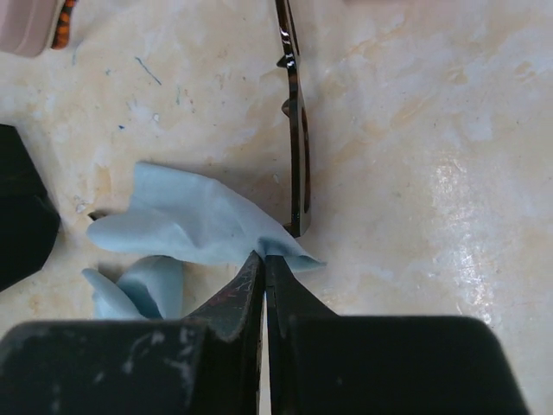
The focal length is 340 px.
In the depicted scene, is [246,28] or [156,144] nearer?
[246,28]

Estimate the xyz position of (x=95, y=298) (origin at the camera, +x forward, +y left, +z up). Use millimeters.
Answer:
(228, 123, -60)

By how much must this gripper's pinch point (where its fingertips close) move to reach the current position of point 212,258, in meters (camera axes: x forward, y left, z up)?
(0.030, 0.030, -0.005)

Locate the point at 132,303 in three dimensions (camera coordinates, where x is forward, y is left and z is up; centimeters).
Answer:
(19.8, 8.4, -5.5)

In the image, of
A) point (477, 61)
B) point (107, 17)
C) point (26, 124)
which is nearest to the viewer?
point (477, 61)

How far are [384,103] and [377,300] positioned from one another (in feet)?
0.34

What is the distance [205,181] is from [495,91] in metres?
0.15

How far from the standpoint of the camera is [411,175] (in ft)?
0.57

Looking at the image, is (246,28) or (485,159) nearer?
(485,159)

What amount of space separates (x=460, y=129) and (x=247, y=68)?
4.58 inches

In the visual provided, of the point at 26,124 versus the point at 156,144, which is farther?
the point at 26,124

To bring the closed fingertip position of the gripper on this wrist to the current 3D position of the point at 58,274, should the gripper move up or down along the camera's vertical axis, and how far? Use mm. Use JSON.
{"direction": "down", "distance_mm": 26}

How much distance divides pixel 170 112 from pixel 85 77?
0.07 m

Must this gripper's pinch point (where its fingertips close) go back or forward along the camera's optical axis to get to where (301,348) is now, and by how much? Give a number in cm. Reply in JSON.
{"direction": "back", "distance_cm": 11.6}

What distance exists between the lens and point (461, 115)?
164 mm

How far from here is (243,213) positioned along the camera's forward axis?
6.39 inches

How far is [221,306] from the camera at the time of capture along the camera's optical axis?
0.09 metres

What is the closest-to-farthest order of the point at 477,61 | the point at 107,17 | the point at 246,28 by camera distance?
the point at 477,61
the point at 246,28
the point at 107,17

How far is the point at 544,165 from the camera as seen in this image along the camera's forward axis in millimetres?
157

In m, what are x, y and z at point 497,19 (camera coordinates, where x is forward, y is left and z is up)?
(0.156, -0.103, 0.089)

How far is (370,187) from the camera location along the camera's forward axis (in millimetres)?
179

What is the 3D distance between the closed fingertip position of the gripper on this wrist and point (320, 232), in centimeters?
4.9

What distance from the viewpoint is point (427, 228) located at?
0.570ft

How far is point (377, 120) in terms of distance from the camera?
0.17 m

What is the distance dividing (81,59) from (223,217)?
147mm

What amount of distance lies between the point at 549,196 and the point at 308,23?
0.482 ft

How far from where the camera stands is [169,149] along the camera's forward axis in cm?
20.6
